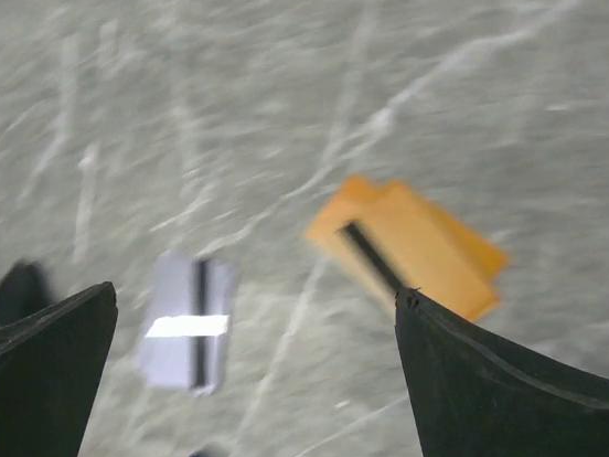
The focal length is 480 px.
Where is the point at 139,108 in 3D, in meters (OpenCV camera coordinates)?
(-0.132, -0.096, 0.375)

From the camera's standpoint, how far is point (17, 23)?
0.43 metres

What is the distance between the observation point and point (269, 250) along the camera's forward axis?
323mm

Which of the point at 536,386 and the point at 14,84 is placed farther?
the point at 14,84

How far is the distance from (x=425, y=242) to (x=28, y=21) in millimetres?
409

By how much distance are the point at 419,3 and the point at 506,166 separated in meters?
0.13

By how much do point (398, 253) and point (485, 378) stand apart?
21.1 centimetres

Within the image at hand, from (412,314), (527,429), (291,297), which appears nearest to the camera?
(527,429)

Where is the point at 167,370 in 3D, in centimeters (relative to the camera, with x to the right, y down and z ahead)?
(-9.5, 9.8, 32.2)

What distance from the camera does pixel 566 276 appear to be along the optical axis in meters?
0.28

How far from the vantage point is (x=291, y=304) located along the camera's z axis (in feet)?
1.02

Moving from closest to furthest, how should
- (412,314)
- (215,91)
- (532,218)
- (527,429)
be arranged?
(527,429)
(412,314)
(532,218)
(215,91)

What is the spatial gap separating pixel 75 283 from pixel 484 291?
0.953ft

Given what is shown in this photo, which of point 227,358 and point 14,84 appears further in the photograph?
point 14,84

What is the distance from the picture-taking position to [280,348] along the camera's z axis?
307 mm

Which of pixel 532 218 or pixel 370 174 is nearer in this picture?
pixel 532 218

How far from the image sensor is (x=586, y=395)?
0.227ft

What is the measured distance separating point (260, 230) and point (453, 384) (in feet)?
0.77

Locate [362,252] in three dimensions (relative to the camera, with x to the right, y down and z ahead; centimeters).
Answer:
(3.5, 1.5, 30.2)

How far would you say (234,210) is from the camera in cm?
33.5

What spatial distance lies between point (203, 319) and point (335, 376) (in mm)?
97

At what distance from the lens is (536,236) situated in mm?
283

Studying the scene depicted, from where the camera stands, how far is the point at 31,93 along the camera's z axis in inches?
16.10
